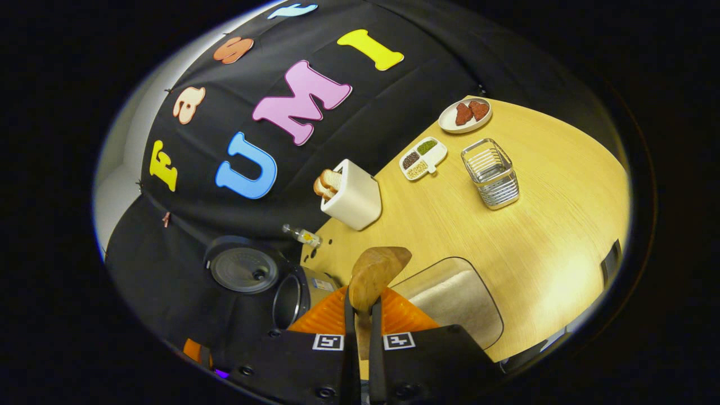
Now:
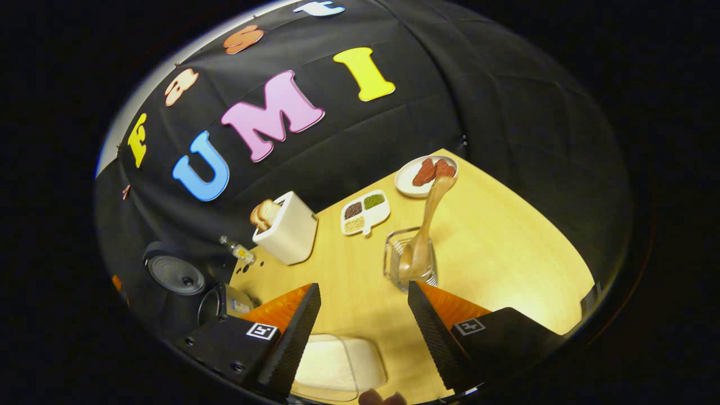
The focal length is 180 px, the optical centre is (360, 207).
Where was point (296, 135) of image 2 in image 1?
[331, 112]
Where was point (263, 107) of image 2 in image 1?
[291, 95]
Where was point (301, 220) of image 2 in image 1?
[364, 180]
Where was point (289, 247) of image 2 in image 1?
[360, 207]
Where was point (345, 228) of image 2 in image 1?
[409, 175]
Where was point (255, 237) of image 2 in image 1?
[324, 206]
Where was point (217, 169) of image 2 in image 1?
[263, 162]
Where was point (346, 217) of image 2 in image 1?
[406, 167]
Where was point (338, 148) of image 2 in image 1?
[376, 115]
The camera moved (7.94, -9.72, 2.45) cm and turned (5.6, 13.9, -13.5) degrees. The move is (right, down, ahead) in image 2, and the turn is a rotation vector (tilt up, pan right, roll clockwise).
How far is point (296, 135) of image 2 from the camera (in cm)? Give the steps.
In image 1: (331, 112)
Lens distortion: too large to triangulate
Estimated depth ≈ 62.2 cm
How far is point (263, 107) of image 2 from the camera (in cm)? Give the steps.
In image 1: (291, 95)
Lens distortion: too large to triangulate
Estimated depth ≈ 51.9 cm
